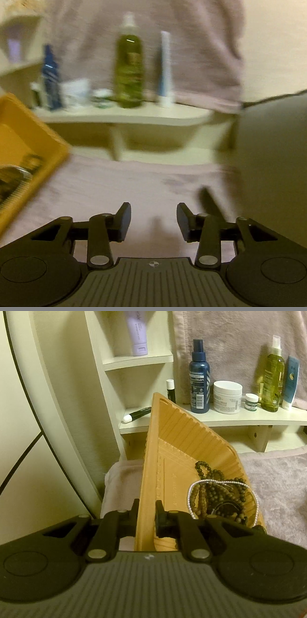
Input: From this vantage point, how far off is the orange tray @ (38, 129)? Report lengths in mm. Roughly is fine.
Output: 328 millimetres
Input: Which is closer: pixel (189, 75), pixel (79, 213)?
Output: Pixel (79, 213)
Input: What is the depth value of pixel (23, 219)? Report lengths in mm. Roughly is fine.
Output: 217 millimetres
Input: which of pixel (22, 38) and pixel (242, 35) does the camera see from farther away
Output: Pixel (22, 38)
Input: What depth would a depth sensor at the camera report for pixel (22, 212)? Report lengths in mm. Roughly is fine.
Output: 229 millimetres
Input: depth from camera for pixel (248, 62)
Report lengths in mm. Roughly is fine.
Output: 303 millimetres
